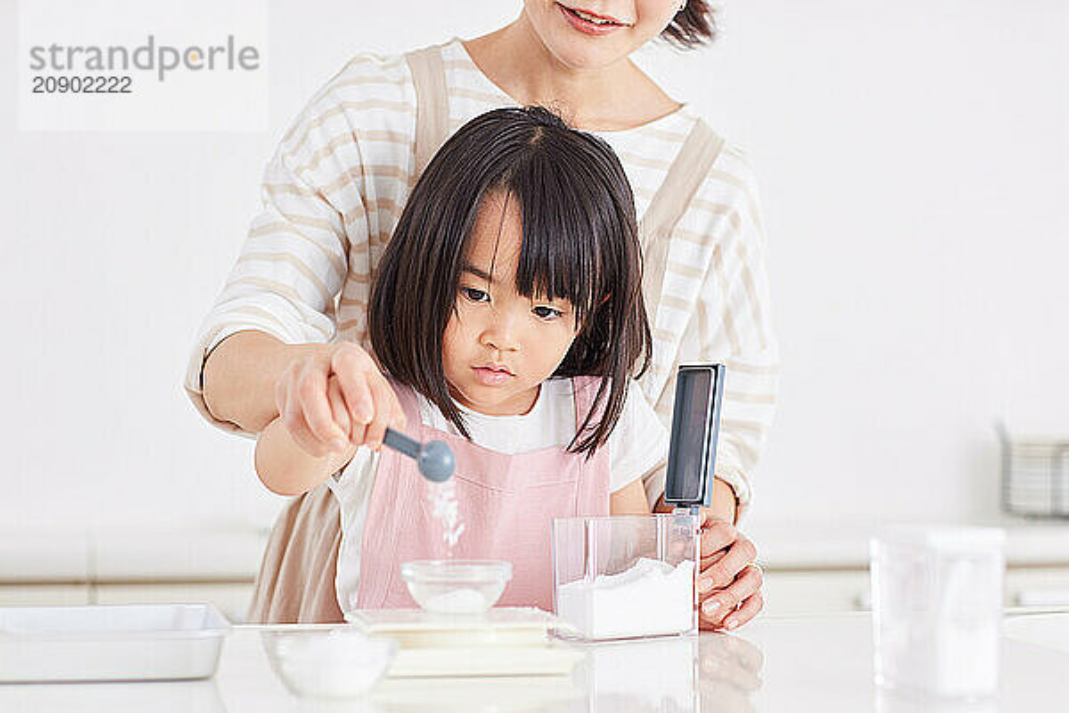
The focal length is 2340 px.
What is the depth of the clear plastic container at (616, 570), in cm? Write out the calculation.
Endpoints: (553, 575), (697, 575)
Actual size: about 9.1 cm
Size in the image = 697 - 553 = 144 px
Distance from the camera = focal length * actual size / size in the image = 2340 * 9.1 / 144 = 147.9 cm
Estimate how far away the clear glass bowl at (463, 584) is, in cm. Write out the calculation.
Endpoints: (401, 577), (511, 577)
Actual size: about 6.5 cm
Size in the image = 511 - 401 = 110 px
Distance from the camera = focal length * actual size / size in the image = 2340 * 6.5 / 110 = 138.3 cm
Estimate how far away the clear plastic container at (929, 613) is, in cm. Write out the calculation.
Endpoints: (934, 526), (934, 699)
Actual size: about 9.5 cm
Size in the image = 699 - 526 = 173 px
Distance from the camera = focal length * actual size / size in the image = 2340 * 9.5 / 173 = 128.5 cm
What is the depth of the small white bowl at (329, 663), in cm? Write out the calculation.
Endpoints: (265, 651), (394, 651)
Actual size: about 7.0 cm
Size in the image = 394 - 265 = 129 px
Distance from the camera = focal length * actual size / size in the image = 2340 * 7.0 / 129 = 127.0 cm
